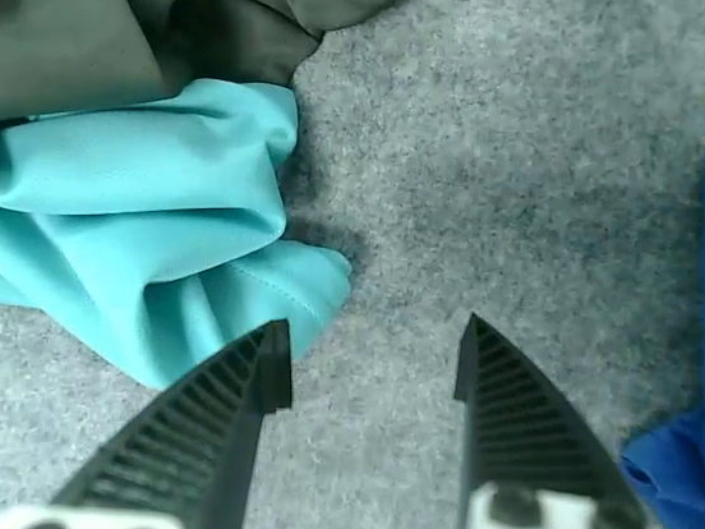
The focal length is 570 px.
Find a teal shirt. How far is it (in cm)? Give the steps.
Position in the image: (128, 221)
Edges: (113, 110), (145, 383)
Apparent size = √((145 − 113)² + (383 − 110)²) = 275 px
Actual size ≈ 7.8 cm
Distance from the camera = focal length × actual size ÷ apparent size = 570 × 7.8 ÷ 275 = 16.2 cm
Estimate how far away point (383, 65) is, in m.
0.200
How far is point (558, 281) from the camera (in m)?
0.194
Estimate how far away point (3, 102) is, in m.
0.152
